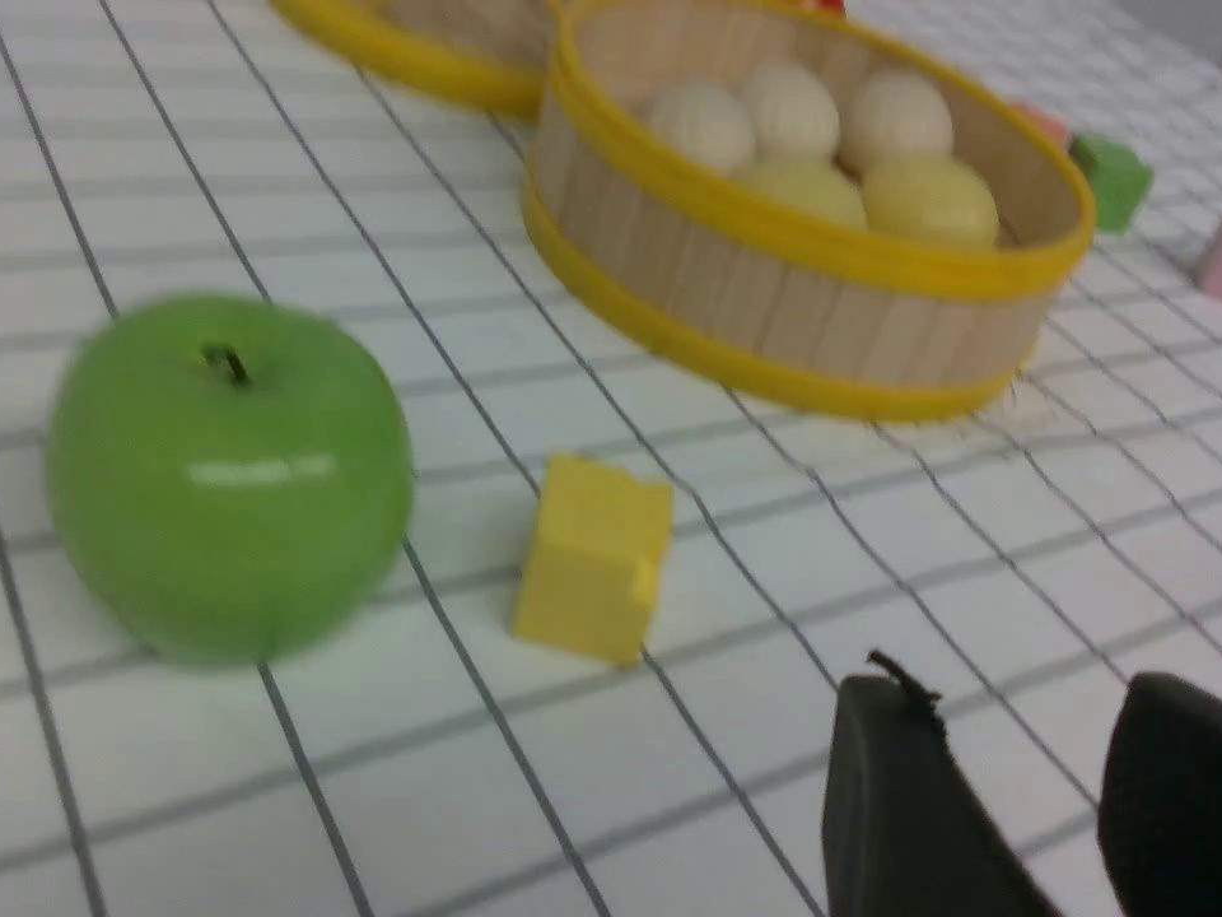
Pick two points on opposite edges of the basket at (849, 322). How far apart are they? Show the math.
Physical span ≈ 19.3 cm
Edge pixels: (540, 123), (1057, 290)
Span in the image = sqrt((1057 - 540)^2 + (290 - 123)^2) = 543 px
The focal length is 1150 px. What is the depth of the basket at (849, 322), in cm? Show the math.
Distance = focal length * physical span / span in the image = 1150 * 19.3 / 543 = 40.9 cm
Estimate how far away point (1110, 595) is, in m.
0.368
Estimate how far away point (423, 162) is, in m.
0.463
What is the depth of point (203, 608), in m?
0.241
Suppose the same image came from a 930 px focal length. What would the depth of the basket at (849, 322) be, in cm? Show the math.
Distance = focal length * physical span / span in the image = 930 * 19.3 / 543 = 33.1 cm
